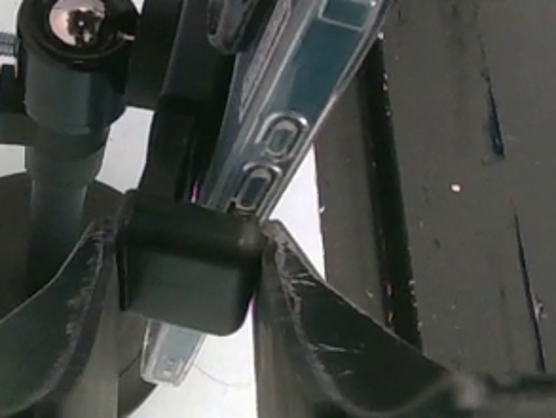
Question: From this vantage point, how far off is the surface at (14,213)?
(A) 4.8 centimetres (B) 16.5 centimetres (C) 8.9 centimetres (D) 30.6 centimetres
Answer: D

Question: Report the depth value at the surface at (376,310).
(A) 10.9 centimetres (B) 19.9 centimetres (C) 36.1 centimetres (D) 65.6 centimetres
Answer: C

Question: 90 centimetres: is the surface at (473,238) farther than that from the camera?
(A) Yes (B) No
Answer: B

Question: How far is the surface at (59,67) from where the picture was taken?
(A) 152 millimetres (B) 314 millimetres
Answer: A

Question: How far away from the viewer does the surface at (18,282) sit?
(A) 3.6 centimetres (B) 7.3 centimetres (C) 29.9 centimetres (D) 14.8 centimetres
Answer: C

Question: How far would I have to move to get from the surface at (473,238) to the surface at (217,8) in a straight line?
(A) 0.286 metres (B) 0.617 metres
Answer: A

